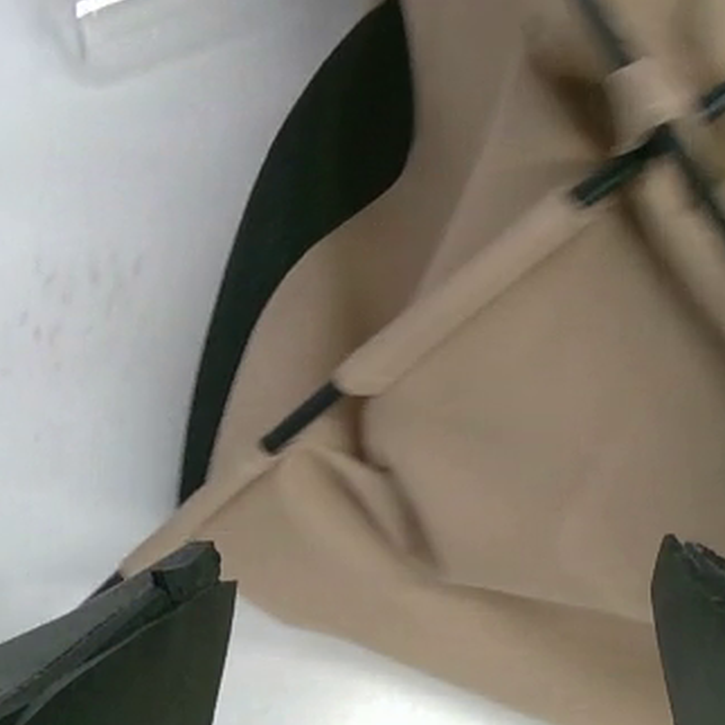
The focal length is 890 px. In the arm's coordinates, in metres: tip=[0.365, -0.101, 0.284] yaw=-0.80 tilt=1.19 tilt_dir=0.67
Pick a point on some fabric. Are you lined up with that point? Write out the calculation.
Fabric: at (566, 388)
Going straight down, the gripper lands at: (301, 664)
Gap right in the picture ≈ 0.043 m
Gap up in the picture ≈ 0.053 m
Picture right, in the arm's axes = (cos(yaw), sin(yaw)) = (cos(-0.80), sin(-0.80)) = (0.697, -0.717)
Picture up, in the arm's axes = (-sin(yaw), cos(yaw)) = (0.717, 0.697)
Move = gap right × picture right + gap up × picture up = 0.043 × (0.697, -0.717) + 0.053 × (0.717, 0.697) = (0.068, 0.006) m
Goal = tip + move = (0.365, -0.101) + (0.068, 0.006) = (0.433, -0.095) m
Distance to move = √(0.068² + 0.006²) = 0.068 m
Lined up (within 0.02 m)? 0.068 ≥ 0.02, so no
